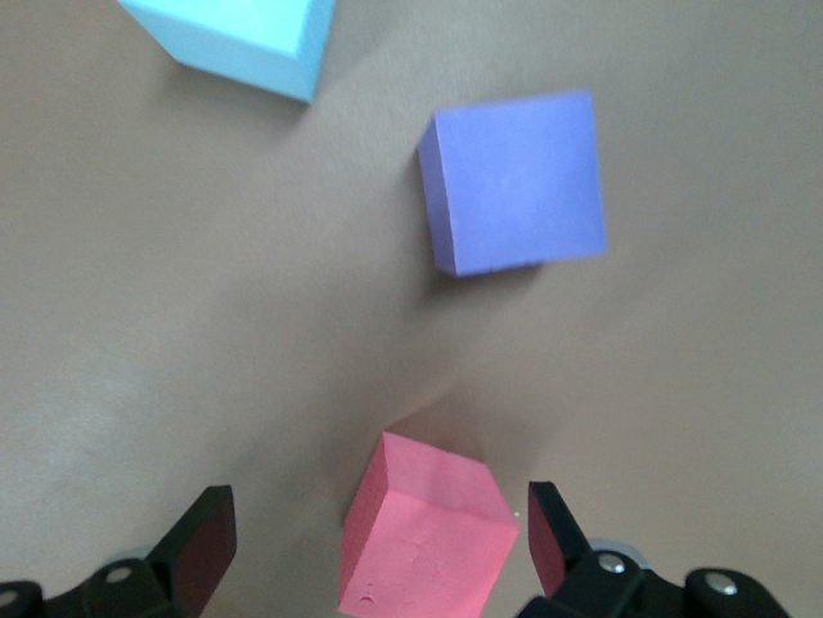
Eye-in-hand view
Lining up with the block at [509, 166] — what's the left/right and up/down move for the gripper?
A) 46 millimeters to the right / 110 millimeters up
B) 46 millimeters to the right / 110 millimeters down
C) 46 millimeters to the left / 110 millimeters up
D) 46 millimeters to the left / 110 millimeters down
A
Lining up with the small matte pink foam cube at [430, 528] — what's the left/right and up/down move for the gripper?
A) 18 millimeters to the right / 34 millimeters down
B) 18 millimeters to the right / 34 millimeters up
A
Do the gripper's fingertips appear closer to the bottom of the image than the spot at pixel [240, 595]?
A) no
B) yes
A
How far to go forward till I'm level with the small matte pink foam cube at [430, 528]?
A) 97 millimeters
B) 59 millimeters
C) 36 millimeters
C
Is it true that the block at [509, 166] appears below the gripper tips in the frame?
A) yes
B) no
B
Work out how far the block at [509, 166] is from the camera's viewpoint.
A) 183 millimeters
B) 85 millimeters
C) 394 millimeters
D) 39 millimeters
A
